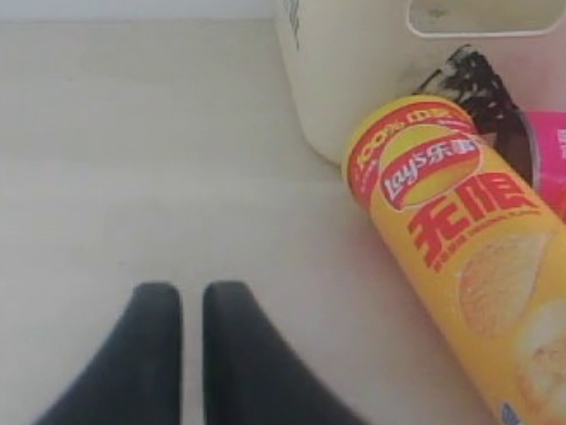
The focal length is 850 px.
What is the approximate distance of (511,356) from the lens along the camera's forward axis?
32.4 centimetres

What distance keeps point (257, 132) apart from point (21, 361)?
0.232 metres

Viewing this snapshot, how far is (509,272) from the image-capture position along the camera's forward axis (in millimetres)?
342

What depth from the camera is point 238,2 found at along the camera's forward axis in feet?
2.244

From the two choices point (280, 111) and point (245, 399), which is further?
point (280, 111)

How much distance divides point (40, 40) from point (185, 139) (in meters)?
0.191

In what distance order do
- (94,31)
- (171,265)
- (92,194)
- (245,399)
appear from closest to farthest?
(245,399), (171,265), (92,194), (94,31)

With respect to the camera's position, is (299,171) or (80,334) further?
(299,171)

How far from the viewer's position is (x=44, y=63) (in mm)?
617

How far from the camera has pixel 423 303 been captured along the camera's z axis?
0.384 meters

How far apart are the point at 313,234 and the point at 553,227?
142 mm

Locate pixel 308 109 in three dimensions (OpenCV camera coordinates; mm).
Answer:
(15, -63, 518)

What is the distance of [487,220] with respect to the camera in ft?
1.186

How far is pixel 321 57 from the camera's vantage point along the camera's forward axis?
0.478 m

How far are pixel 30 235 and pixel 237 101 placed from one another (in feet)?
0.629

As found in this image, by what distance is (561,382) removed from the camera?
1.003ft

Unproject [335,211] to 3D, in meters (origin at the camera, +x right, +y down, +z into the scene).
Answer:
(0.029, -0.001, 0.481)
